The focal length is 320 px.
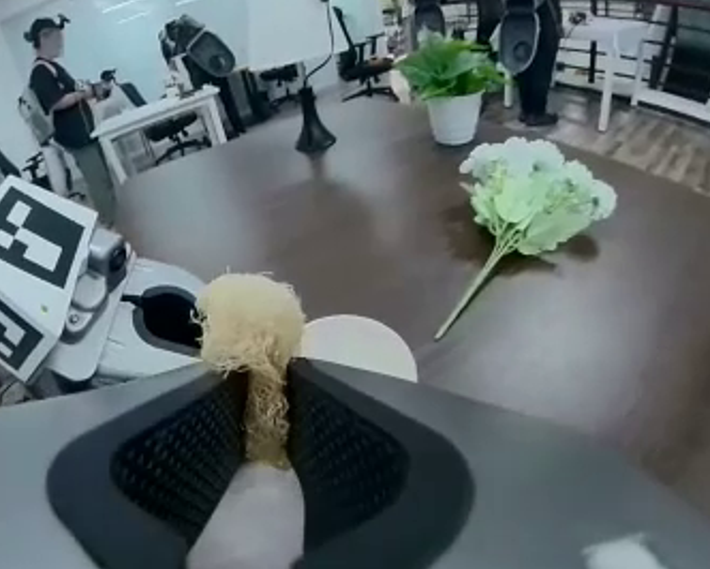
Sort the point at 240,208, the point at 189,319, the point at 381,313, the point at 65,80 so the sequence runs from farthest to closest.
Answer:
1. the point at 65,80
2. the point at 240,208
3. the point at 381,313
4. the point at 189,319

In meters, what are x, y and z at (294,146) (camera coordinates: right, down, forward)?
(-0.135, -0.320, 0.698)

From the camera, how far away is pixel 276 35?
18.66 inches

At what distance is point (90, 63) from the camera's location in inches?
95.62

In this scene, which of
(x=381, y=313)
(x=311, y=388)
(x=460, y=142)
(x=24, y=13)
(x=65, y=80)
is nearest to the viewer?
(x=311, y=388)

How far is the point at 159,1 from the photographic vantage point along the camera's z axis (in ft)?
7.997

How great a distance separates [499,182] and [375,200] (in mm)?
179

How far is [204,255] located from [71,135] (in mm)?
2173

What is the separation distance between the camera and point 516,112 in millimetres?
2546

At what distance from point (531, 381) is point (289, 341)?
22.9 centimetres

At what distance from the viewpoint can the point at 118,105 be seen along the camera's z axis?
2.395 m

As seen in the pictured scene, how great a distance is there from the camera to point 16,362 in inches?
4.50

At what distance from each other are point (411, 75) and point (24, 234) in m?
0.608

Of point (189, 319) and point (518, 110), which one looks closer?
point (189, 319)

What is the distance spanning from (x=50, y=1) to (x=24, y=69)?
943mm

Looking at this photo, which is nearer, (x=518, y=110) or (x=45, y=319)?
(x=45, y=319)

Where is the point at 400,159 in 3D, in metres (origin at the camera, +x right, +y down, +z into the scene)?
(0.090, -0.223, 0.569)

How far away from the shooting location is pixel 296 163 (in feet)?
2.029

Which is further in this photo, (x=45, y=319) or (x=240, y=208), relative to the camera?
(x=240, y=208)

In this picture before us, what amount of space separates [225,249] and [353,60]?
3.781 meters

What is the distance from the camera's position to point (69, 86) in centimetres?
135.4

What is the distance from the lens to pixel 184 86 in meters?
1.879

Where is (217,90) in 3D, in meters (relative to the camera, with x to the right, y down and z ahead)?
(-0.901, -1.296, 1.781)
